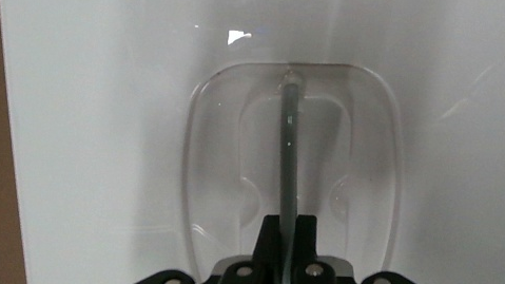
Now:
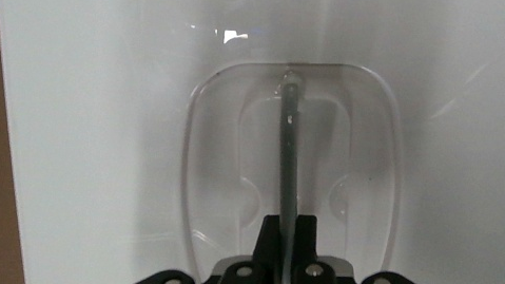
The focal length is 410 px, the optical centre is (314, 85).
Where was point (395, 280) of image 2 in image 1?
on the gripper
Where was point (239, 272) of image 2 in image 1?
on the gripper
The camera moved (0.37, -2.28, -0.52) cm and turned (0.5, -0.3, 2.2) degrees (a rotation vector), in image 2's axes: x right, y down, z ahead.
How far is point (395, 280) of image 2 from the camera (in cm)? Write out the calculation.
Match in image 1: it moves with the camera, so can't triangulate
Estimated depth ~ 11.1 cm
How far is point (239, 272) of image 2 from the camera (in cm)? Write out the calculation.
Match in image 1: it moves with the camera, so can't triangulate
Estimated depth ~ 11.7 cm
